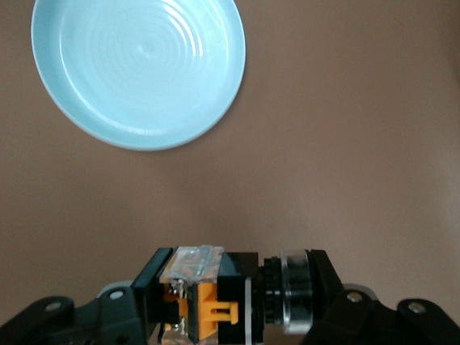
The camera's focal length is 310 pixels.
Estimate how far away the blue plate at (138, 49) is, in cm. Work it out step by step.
Real span: about 18.6 cm
Edges: (33, 53), (245, 53)
Apparent span = 245 - 33 = 212 px
Depth = focal length * real span / apparent span = 310 * 18.6 / 212 = 27.2 cm
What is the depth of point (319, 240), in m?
0.365
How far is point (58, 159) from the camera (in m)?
0.307
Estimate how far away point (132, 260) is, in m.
0.336
